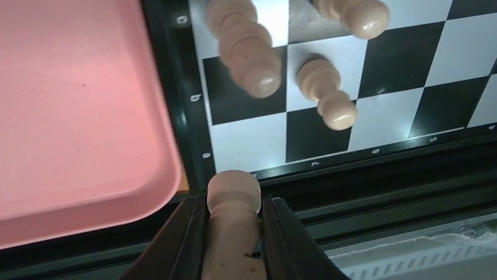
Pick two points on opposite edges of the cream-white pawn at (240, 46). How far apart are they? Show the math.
True size ~ 1.4 cm
Edge pixels: (219, 58), (267, 31)
Size in the image = sqrt((267 - 219)**2 + (58 - 31)**2) = 55 px
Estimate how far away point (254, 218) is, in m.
0.09
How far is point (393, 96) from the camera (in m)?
0.15
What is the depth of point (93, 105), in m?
0.14
